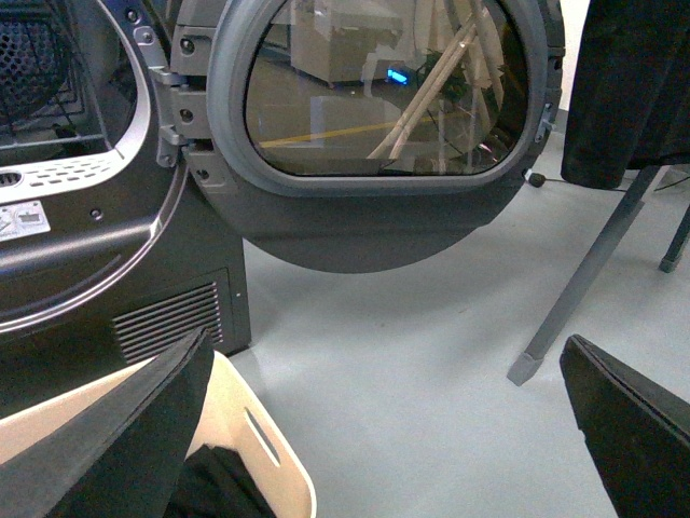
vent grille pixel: (174, 319)
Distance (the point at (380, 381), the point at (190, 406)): 70.7 centimetres.
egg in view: No.
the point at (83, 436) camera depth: 6.5 centimetres.
